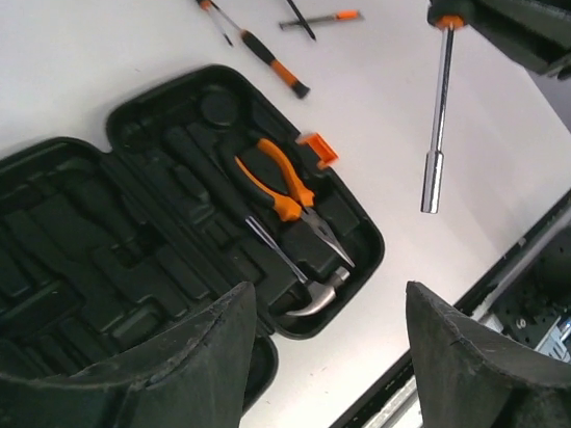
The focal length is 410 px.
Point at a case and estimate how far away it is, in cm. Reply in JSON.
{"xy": [121, 242], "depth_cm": 31.8}
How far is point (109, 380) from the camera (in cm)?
6.4
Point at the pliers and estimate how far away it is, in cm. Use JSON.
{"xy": [294, 206], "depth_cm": 37.8}
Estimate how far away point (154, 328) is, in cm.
30.9
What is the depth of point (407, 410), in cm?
39.2
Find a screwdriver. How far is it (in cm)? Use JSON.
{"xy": [268, 59], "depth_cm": 44.0}
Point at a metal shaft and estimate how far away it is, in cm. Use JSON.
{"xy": [435, 156], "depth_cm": 22.2}
